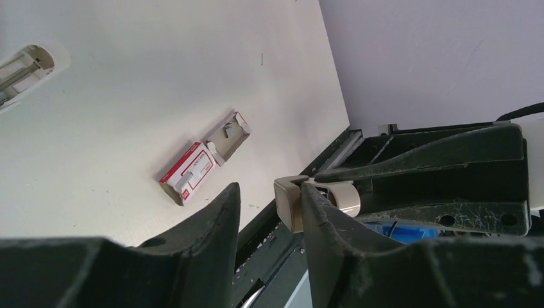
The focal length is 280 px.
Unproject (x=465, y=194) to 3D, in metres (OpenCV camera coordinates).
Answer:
(0.130, 0.026, 0.186)

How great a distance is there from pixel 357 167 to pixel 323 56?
0.537 meters

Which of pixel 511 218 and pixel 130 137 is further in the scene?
pixel 130 137

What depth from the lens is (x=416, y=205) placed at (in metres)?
0.178

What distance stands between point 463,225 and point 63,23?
0.352m

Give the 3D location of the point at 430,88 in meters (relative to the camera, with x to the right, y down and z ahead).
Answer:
(0.379, -0.164, 0.668)

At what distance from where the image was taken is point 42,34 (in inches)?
8.95

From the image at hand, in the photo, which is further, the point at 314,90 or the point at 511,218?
the point at 314,90

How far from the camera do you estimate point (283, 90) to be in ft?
1.660

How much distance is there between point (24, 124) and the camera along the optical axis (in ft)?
0.700

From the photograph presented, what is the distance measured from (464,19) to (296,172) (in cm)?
48.8

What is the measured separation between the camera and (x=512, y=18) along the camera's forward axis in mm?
546

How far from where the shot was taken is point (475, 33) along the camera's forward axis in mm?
582

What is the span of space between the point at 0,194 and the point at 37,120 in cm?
6.0

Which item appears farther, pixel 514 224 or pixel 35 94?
pixel 35 94

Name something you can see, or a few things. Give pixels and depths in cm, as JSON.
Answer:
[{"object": "pinkish-red-and-white box", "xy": [192, 171], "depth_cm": 31.3}]

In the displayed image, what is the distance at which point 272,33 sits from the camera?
0.494 m

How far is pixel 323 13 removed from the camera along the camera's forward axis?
0.717 meters
